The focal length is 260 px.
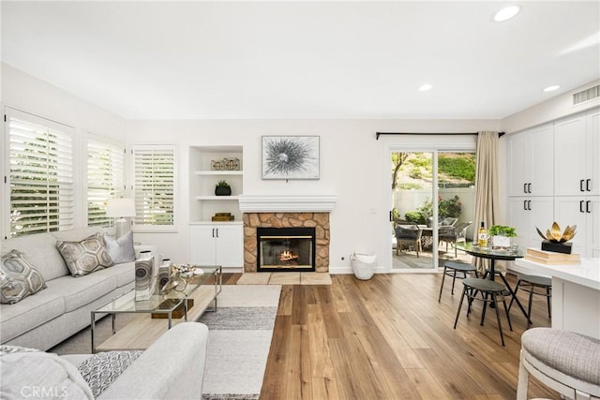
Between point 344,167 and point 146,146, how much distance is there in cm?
346

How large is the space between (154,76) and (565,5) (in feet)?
12.3

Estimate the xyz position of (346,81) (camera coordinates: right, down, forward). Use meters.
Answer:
(0.55, -1.40, 3.04)

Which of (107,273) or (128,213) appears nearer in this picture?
(107,273)

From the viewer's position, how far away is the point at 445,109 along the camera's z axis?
399 cm

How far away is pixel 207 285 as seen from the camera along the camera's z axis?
3.49 meters

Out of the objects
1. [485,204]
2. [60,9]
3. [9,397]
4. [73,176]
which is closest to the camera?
[9,397]

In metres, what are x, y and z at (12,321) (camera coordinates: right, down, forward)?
(-1.97, 0.83, 1.77)

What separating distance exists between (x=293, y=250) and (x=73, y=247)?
297 centimetres

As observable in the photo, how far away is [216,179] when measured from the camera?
5023 mm

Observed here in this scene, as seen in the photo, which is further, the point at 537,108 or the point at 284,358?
the point at 537,108

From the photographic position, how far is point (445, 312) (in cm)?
291

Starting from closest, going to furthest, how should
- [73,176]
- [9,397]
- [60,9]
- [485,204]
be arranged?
[9,397], [60,9], [73,176], [485,204]

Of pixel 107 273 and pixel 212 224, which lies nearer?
pixel 107 273

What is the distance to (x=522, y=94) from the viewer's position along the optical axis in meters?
3.46

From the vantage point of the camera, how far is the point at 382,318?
9.02 ft

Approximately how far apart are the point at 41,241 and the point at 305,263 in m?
3.41

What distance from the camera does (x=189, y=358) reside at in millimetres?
1072

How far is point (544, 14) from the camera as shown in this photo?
6.41 ft

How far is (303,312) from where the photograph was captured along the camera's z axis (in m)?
2.90

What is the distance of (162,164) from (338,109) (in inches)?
123

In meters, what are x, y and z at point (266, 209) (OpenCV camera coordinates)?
(-0.56, 0.16, 4.36)

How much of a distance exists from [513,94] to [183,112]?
15.7 feet
